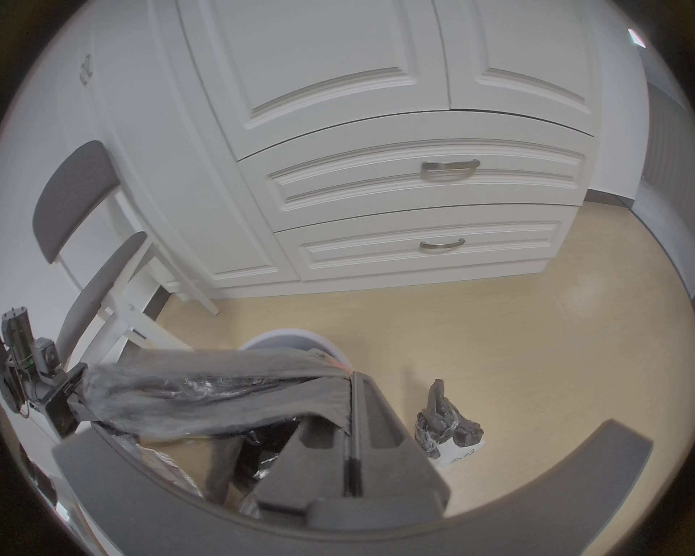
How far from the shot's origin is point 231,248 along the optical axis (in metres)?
0.49

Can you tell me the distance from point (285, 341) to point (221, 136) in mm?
396

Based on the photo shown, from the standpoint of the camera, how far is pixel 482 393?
1.034 feet

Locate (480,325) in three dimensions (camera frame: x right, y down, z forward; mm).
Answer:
(348, 122, 419)

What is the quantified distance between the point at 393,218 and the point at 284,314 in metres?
0.45

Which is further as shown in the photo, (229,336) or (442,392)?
(229,336)

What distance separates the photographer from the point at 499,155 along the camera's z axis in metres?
0.25

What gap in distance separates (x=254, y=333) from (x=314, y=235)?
392 millimetres

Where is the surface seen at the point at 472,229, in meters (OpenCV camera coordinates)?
(0.289, -0.114, 0.378)

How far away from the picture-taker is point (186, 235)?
45.8 centimetres

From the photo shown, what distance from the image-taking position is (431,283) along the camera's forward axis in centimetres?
54.0

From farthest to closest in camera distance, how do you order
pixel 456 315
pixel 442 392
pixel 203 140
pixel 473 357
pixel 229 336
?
pixel 229 336
pixel 456 315
pixel 473 357
pixel 203 140
pixel 442 392

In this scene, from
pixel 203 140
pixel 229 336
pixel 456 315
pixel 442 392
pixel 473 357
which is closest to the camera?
pixel 442 392

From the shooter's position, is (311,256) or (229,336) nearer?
(311,256)

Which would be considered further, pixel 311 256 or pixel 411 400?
pixel 311 256

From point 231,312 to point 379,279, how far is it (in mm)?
578

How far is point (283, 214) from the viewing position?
0.40m

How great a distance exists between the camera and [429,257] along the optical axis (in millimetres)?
454

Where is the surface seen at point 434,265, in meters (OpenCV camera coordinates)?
(0.235, -0.034, 0.474)

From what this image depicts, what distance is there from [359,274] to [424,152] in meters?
0.34

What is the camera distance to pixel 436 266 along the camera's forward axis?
474 millimetres

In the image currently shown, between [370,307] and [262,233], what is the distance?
359 mm

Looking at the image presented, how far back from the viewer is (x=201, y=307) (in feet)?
2.41
